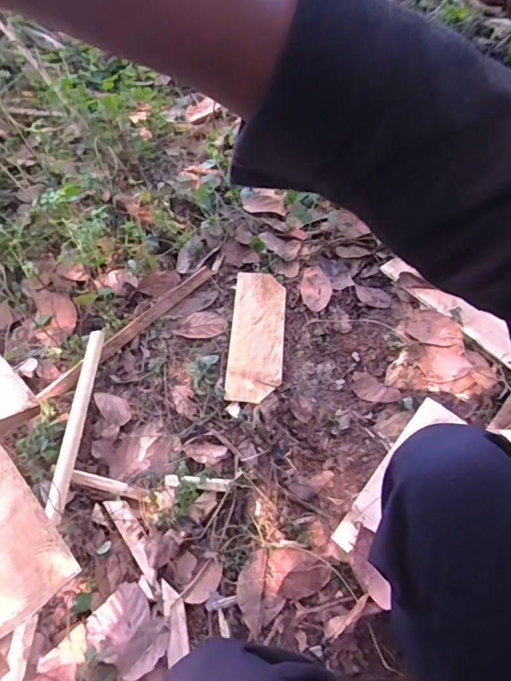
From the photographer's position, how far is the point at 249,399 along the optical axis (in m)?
0.873

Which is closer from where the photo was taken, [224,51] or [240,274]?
[224,51]

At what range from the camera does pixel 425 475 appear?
39.7 cm

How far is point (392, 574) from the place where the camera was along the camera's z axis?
426 mm

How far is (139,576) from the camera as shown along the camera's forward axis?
2.425 feet

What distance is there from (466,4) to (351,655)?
1676mm

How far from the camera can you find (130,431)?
85.9 centimetres

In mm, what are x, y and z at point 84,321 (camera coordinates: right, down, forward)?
(-371, -41, 981)

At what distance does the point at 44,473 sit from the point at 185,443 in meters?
0.260

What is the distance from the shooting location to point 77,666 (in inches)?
26.86

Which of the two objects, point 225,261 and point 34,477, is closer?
point 34,477

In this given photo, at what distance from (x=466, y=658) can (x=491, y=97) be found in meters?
0.472

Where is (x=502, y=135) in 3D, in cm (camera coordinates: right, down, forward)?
(8.5, -7.1, 15.6)

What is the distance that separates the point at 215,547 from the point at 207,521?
0.045 metres

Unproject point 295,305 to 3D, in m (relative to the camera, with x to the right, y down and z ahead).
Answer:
(0.086, -0.075, 0.979)

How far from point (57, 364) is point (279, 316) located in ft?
1.557

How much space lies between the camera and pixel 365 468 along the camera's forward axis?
80.6 centimetres

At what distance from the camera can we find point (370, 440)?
0.826m

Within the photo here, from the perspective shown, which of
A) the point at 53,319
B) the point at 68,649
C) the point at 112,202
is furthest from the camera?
the point at 112,202

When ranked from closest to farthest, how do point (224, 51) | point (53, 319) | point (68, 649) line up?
point (224, 51) → point (68, 649) → point (53, 319)

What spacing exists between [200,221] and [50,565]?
77.2 cm

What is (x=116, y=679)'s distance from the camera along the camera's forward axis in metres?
0.667

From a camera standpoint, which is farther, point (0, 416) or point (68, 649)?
point (68, 649)
